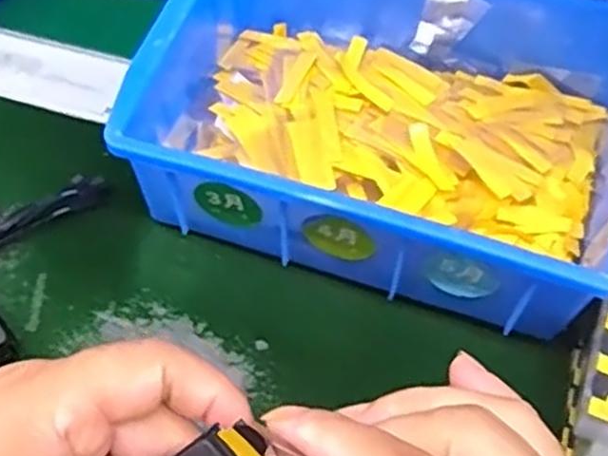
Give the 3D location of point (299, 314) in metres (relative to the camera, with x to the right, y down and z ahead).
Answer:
(-0.002, 0.037, 0.320)

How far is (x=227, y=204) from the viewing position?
0.305 m

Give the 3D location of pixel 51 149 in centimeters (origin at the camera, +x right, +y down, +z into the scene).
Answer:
(-12.1, -3.7, 35.6)

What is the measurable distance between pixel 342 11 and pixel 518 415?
0.772 feet

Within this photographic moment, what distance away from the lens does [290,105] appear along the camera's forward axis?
13.22 inches

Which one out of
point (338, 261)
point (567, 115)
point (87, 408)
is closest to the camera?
point (87, 408)

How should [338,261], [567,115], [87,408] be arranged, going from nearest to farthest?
1. [87,408]
2. [338,261]
3. [567,115]

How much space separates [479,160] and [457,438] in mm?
173

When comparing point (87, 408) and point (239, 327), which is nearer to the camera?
point (87, 408)

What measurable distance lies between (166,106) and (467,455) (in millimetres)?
204

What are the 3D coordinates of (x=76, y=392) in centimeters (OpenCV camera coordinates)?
(-5.7, 4.2, 18.4)

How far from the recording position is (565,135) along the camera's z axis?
33.9 cm

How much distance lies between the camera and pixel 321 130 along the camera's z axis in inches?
12.98

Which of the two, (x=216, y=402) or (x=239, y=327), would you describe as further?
(x=239, y=327)

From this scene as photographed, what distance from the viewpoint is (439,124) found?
1.115 feet

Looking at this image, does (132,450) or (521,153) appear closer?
(132,450)

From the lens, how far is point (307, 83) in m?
0.348

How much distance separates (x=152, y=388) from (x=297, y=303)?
0.132m

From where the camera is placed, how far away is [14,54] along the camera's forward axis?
0.392m

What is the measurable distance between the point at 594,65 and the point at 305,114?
0.126 metres

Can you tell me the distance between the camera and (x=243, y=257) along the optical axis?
0.332 meters

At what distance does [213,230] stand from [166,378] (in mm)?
134

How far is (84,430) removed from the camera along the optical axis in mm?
184
